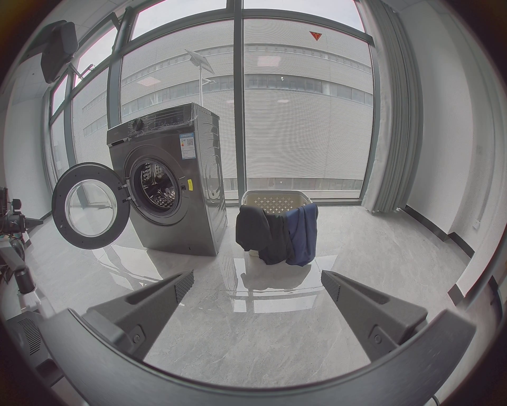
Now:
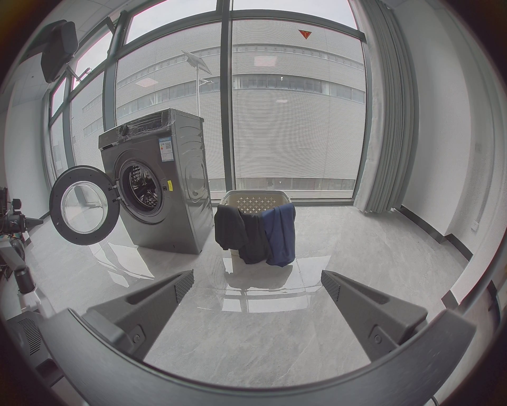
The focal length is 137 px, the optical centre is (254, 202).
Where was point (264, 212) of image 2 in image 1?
[289, 213]
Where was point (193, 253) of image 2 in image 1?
[210, 255]
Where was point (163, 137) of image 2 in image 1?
[185, 133]
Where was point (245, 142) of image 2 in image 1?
[257, 142]
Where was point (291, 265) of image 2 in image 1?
[310, 264]
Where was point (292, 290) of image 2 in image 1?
[314, 289]
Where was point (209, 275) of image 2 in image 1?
[229, 277]
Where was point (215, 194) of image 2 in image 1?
[228, 194]
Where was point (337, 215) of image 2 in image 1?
[346, 215]
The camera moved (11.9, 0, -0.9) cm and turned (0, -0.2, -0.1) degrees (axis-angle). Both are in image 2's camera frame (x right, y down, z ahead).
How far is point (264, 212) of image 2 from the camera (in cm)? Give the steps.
Same point in image 1: (289, 213)
Lens distortion: small
With the camera's turn undone = (289, 213) rotated by (0, 0.2, 0.1) degrees = (289, 213)
Shift in x = 289 − 264 = 25 px
Pixels from centre = 289 − 254 = 35 px
Depth = (focal length × move right − pixels from centre × move ahead) / shift = (137 × 11.9 − 35 × (-0.9)) / 25 = (1630.3 − (-31.5)) / 25 = 1661.8 / 25 = 66.5 cm
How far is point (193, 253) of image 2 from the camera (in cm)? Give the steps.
Same point in image 1: (210, 255)
Lens distortion: too large to triangulate
Depth ≈ 81.5 cm
